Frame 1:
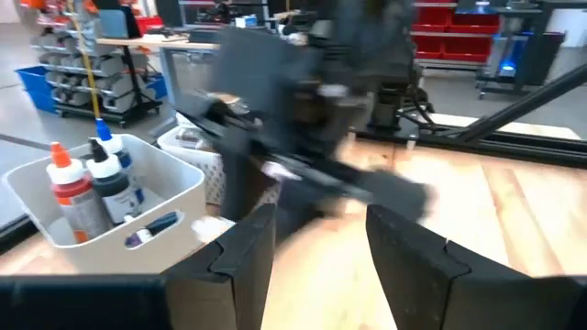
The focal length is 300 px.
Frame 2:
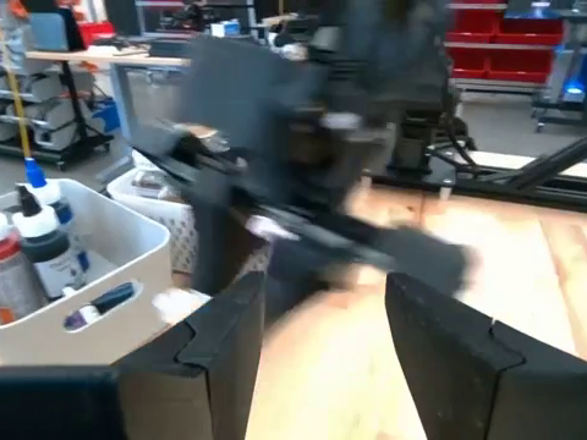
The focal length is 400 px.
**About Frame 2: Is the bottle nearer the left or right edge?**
Left

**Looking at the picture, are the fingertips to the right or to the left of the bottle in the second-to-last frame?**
Right

